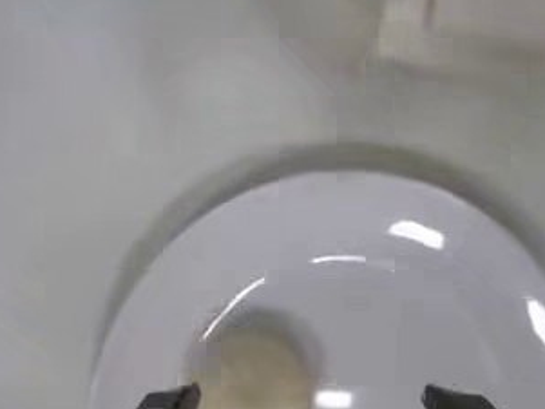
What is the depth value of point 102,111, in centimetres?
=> Roughly 37.3cm.
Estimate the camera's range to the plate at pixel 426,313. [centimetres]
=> Roughly 36.6cm.
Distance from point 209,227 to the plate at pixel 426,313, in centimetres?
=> Roughly 14.6cm.
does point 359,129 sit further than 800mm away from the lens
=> No.
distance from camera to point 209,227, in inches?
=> Roughly 13.7in.
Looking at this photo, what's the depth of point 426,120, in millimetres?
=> Roughly 380mm.
